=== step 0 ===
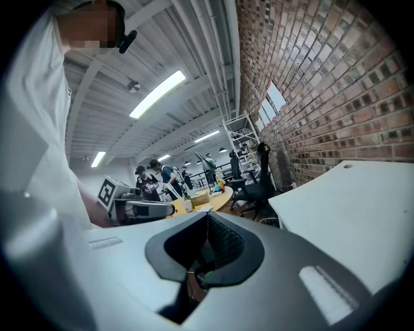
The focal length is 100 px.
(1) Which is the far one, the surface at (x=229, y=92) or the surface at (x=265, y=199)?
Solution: The surface at (x=229, y=92).
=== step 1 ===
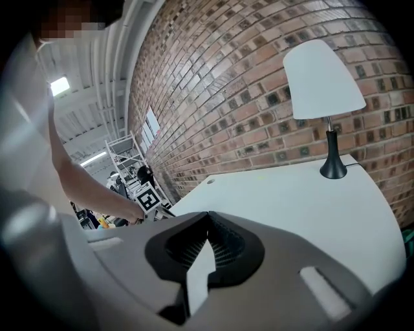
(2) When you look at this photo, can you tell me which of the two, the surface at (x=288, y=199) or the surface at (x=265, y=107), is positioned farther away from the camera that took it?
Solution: The surface at (x=265, y=107).
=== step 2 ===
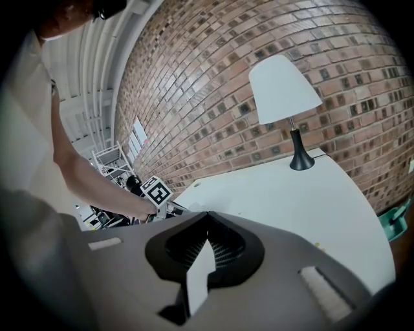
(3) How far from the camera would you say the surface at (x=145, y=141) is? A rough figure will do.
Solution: 3 feet.
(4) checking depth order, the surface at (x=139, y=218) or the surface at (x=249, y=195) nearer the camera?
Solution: The surface at (x=139, y=218).
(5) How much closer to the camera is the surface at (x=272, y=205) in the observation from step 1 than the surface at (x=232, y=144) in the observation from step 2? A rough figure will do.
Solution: 1 foot.
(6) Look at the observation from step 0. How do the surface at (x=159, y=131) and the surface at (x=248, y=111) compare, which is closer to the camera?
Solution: The surface at (x=248, y=111).
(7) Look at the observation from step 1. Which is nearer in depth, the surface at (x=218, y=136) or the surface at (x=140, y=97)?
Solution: The surface at (x=218, y=136).
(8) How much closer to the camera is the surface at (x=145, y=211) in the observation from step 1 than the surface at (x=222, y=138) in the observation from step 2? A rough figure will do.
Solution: 1 foot.
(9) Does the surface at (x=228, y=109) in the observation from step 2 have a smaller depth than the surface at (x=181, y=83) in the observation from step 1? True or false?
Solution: True.
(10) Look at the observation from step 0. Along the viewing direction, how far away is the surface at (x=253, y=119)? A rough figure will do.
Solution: 6 feet.
